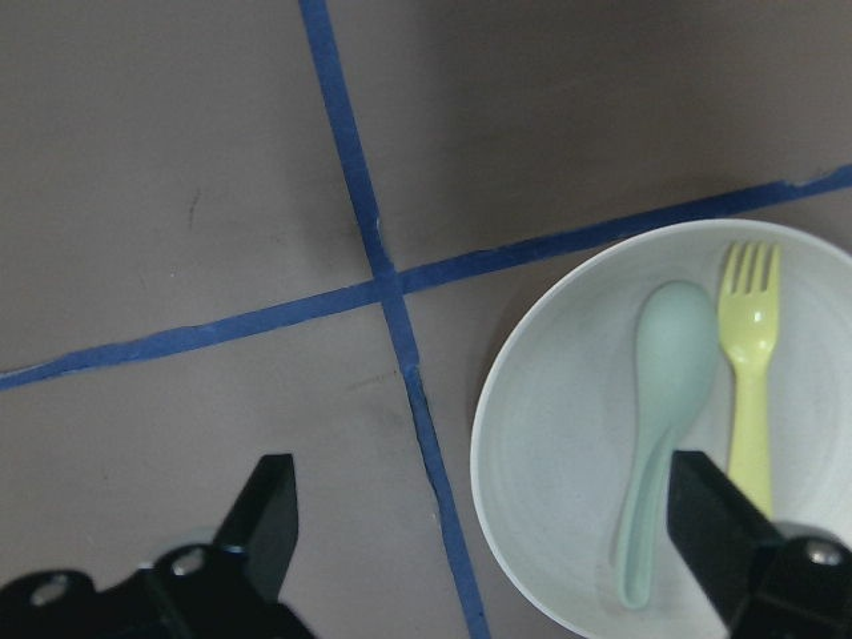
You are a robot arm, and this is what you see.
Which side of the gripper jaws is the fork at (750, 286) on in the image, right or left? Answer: right
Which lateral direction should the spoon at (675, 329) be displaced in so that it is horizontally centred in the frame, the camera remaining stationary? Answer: left
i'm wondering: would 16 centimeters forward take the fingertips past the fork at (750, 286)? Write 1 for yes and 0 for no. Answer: 1
